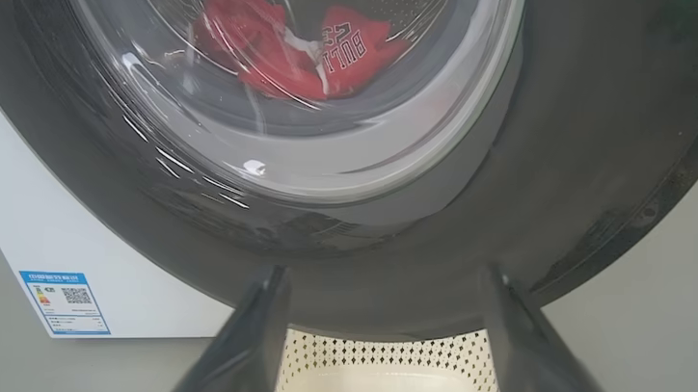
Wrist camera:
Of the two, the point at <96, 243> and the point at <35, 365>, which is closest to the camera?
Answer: point at <96, 243>
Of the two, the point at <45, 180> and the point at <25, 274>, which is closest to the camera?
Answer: point at <45, 180>
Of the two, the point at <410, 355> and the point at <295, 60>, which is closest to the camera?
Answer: point at <295, 60>
